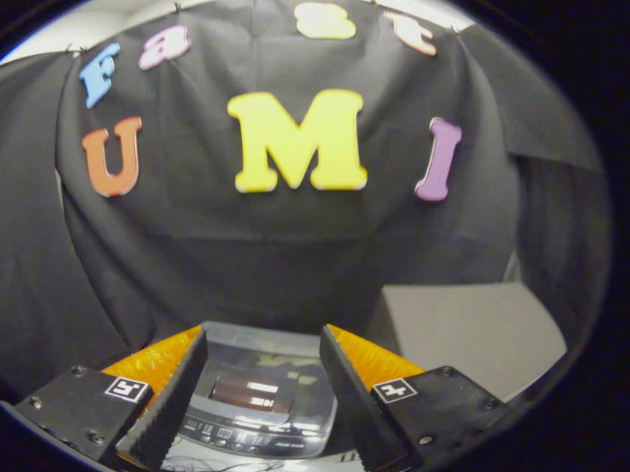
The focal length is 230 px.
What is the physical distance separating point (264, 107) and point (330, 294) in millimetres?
524

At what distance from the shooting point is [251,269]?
21.99 inches

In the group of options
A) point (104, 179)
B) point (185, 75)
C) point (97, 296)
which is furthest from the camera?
point (97, 296)

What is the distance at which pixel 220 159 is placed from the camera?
0.430 meters

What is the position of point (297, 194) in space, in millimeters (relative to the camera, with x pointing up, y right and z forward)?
(98, -34, 474)

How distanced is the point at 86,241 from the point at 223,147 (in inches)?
23.51

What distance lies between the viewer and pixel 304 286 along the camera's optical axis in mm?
585

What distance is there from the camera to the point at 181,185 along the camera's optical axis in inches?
18.01

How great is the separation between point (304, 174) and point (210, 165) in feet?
0.652

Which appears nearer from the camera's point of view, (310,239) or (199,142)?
(199,142)

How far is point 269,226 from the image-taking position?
20.11 inches

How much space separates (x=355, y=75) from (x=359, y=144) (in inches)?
6.53

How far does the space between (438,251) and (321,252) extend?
315mm

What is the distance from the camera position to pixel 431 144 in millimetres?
411

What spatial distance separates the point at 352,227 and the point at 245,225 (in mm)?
240

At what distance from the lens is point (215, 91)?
343 mm

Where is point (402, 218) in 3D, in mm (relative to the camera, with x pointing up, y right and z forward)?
(44, 201, 508)

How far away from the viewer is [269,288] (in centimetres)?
58.5

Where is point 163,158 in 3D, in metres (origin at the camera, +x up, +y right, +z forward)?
(0.207, -0.330, 0.419)

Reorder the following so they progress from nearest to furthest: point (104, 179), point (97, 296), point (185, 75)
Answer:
point (185, 75) < point (104, 179) < point (97, 296)

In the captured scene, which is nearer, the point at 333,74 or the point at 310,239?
the point at 333,74

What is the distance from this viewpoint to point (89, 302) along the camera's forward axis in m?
0.495

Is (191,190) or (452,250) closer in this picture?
(191,190)
